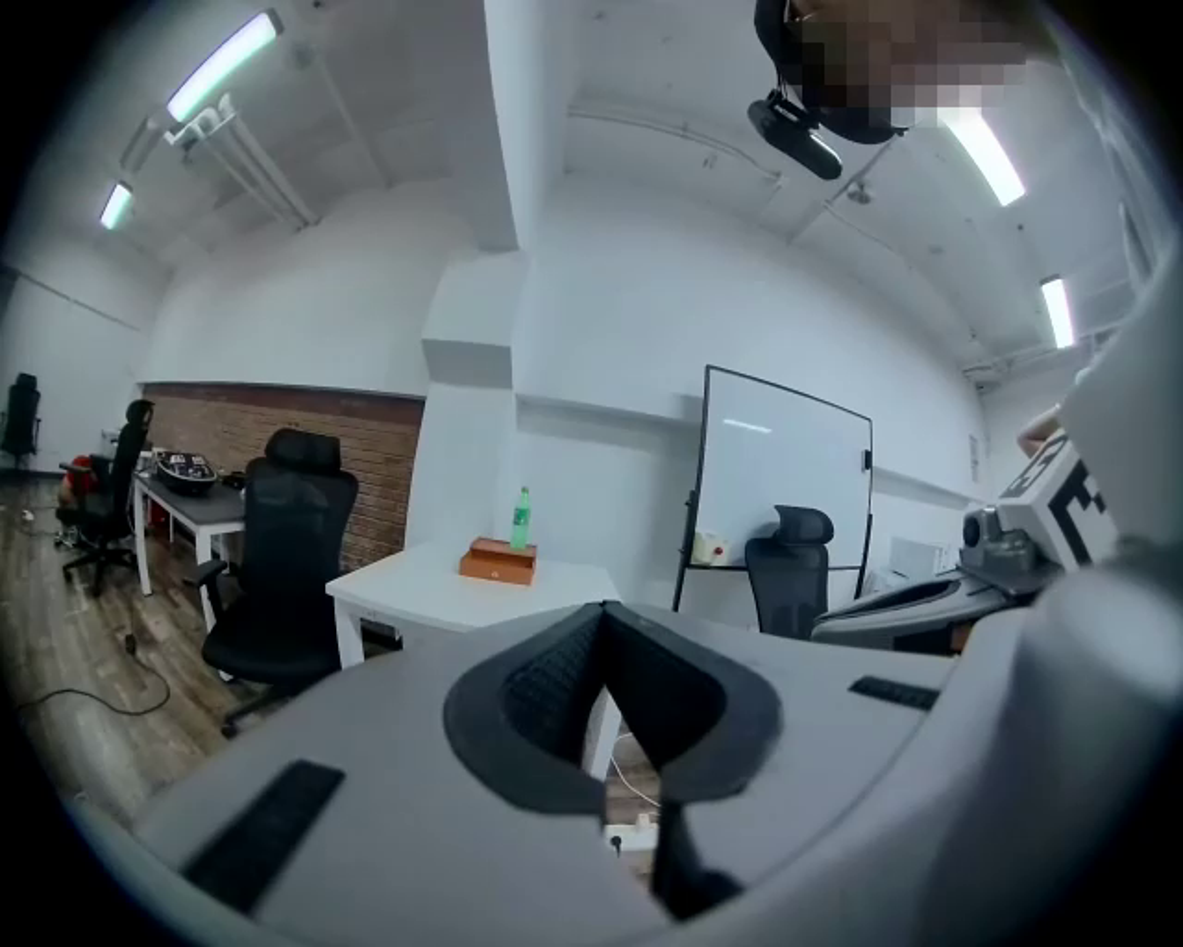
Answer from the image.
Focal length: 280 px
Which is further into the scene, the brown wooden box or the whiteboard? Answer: The whiteboard.
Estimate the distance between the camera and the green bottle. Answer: Roughly 40.0 in.
